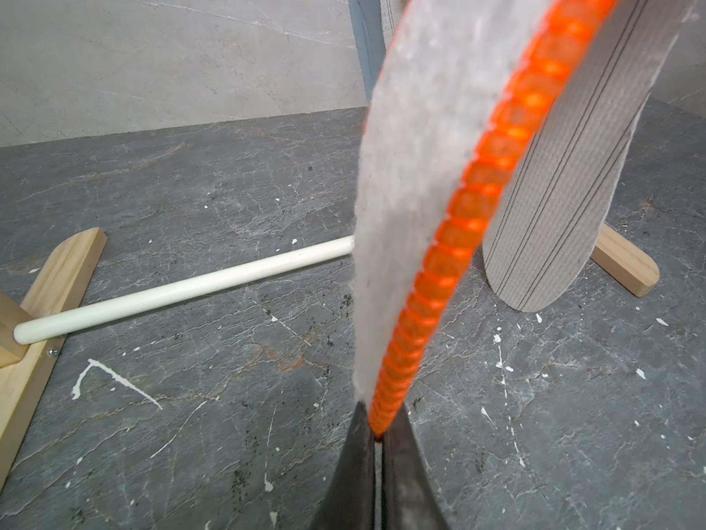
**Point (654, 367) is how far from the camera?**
171 millimetres

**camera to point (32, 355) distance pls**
204 millimetres

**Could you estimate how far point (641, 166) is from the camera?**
319 millimetres

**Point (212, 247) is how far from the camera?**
279 millimetres

